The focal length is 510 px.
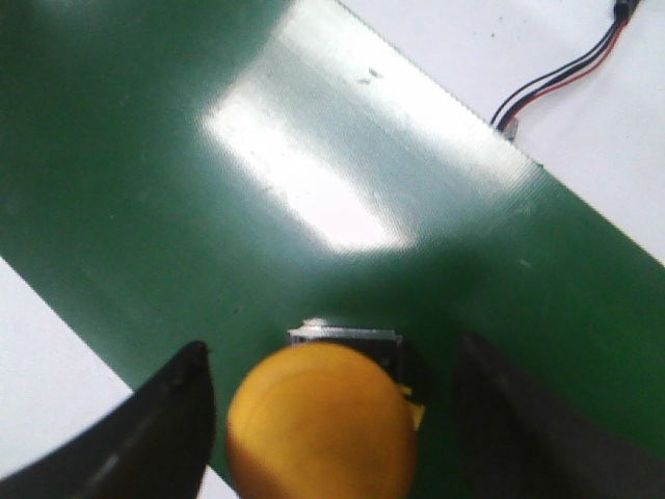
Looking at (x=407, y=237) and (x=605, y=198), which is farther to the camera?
(x=605, y=198)

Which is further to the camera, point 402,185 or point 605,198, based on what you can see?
point 605,198

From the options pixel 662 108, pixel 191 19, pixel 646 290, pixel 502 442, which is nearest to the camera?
pixel 502 442

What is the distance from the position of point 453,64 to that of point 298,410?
0.653 ft

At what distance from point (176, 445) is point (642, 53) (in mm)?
256

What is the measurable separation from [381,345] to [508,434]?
0.217ft

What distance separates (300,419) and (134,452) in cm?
3.4

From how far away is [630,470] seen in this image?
66 mm

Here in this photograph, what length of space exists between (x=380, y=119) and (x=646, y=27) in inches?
6.04

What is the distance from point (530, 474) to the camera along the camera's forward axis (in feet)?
0.257

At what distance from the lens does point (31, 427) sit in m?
0.257

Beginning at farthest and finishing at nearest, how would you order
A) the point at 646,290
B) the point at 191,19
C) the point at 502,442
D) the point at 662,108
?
the point at 662,108 → the point at 191,19 → the point at 646,290 → the point at 502,442

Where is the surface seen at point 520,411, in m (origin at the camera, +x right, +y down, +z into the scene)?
(0.031, 0.028, 0.083)

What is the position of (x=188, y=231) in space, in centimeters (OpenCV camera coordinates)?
(-5.0, -0.2, 18.2)

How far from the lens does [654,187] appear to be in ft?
0.765

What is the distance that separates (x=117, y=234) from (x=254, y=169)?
55 millimetres

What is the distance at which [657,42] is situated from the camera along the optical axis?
0.237 m

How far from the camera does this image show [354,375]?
4.15 inches

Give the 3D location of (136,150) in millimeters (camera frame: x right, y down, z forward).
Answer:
(-70, -32, 186)

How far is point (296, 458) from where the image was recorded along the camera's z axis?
0.096m

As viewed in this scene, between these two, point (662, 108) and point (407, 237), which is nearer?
point (407, 237)

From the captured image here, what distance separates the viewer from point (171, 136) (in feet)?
0.606

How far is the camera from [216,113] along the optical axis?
0.183 metres
